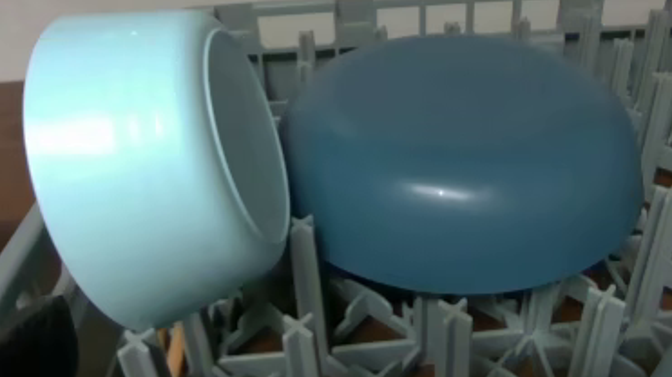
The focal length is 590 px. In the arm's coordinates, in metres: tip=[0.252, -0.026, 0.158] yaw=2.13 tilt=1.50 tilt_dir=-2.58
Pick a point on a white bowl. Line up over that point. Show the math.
White bowl: at (153, 140)
Where the gripper would land: below the image
Error right in the image: about -0.064 m
Error up in the image: about 0.077 m
Image right, in the arm's axes = (cos(yaw), sin(yaw)) = (cos(2.13), sin(2.13)) = (-0.531, 0.848)
Image up, in the arm's axes = (-sin(yaw), cos(yaw)) = (-0.848, -0.531)
Move = error right * image right + error up * image up = -0.064 * (-0.531, 0.848) + 0.077 * (-0.848, -0.531) = (-0.031, -0.095) m
Target = tip + move = (0.252, -0.026) + (-0.031, -0.095) = (0.221, -0.121) m
Distance to move = sqrt((-0.031)^2 + (-0.095)^2) = 0.100 m
Lined up to begin with (within 0.02 m)? 0.100 >= 0.02, so no
